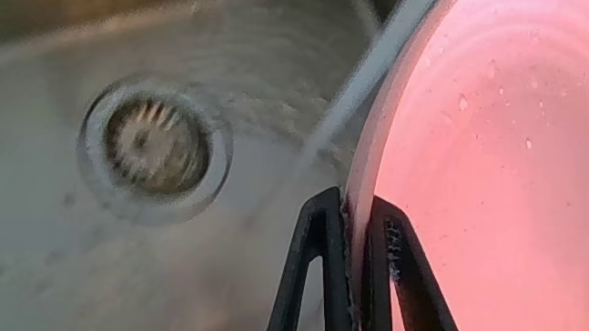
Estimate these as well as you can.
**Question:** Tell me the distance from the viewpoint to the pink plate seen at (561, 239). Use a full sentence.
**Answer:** In this image, the depth of the pink plate seen at (561, 239) is roughly 19.4 centimetres.

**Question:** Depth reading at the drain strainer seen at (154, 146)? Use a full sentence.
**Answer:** The drain strainer seen at (154, 146) has a depth from the camera of 47.7 centimetres.

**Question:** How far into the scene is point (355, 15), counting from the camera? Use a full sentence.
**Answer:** From the viewpoint of this photo, point (355, 15) is 57.9 centimetres away.

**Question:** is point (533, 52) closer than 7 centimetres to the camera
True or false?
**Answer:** False.

